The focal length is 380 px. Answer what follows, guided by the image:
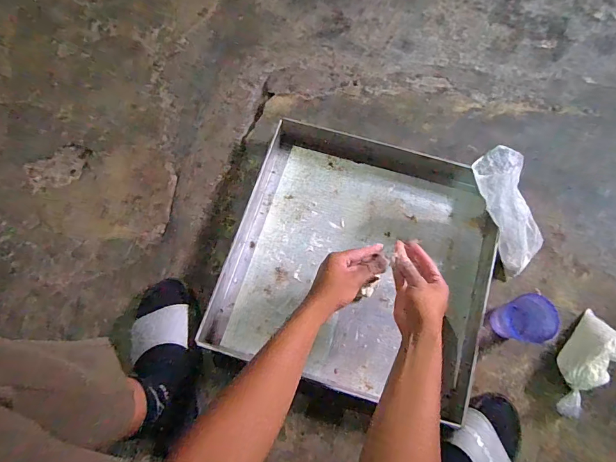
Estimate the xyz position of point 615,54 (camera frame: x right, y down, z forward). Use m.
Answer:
(0.688, -0.394, 0.822)

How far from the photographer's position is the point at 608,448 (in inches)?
23.96

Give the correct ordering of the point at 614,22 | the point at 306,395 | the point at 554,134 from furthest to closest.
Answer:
the point at 614,22
the point at 554,134
the point at 306,395

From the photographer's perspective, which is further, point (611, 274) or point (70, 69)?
point (70, 69)

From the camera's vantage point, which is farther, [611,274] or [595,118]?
[595,118]

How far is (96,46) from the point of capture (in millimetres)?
888

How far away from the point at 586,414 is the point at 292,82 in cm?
84.1

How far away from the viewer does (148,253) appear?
2.465ft

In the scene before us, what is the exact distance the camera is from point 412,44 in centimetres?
85.5

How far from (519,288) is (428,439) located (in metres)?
0.395

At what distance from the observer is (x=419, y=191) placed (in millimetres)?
755

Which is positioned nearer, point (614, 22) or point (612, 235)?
point (612, 235)

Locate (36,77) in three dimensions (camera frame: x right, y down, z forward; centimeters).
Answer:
(-60.3, -34.2, 88.2)

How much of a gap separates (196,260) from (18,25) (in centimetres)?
71.0

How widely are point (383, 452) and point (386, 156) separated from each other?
535 mm

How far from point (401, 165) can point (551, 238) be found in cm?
32.0

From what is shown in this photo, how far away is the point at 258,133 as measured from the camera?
31.71 inches

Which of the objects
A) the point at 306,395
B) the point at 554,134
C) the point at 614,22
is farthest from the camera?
the point at 614,22

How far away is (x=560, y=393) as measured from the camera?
0.631m

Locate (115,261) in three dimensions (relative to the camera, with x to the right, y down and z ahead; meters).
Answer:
(-0.368, 0.058, 0.751)

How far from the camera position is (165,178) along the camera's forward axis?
78.4cm

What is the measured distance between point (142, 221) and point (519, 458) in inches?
31.25

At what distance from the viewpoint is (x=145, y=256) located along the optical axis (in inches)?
29.50
